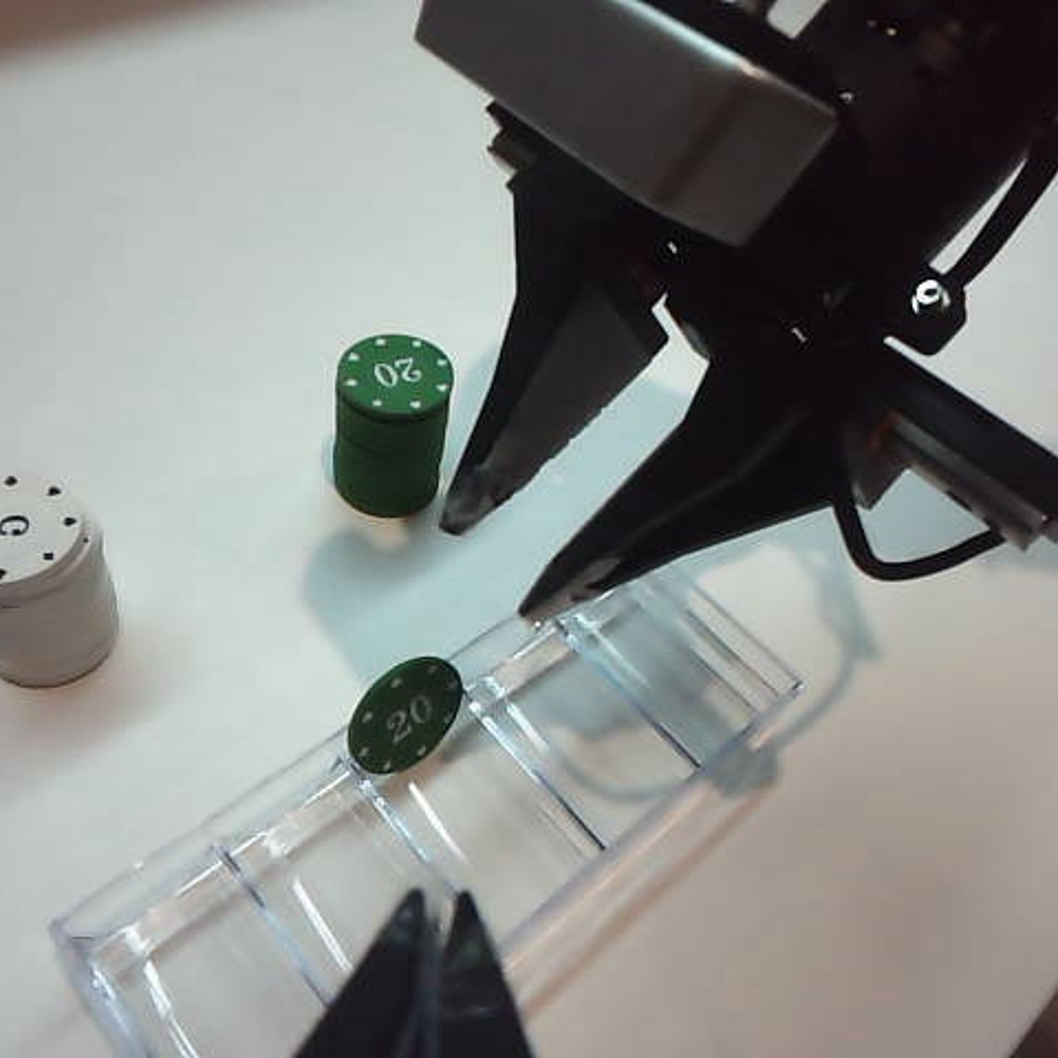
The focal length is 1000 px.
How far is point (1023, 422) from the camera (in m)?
0.440
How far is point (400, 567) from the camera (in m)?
0.345
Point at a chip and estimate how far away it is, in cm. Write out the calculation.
Pixel: (404, 717)
Endpoints: (367, 771), (441, 659)
Span in pixels = sqrt((441 - 367)^2 + (771 - 659)^2) = 134 px
True span: about 3.8 cm
Depth = focal length * true span / span in pixels = 1000 * 3.8 / 134 = 28.4 cm
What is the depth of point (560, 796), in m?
0.300
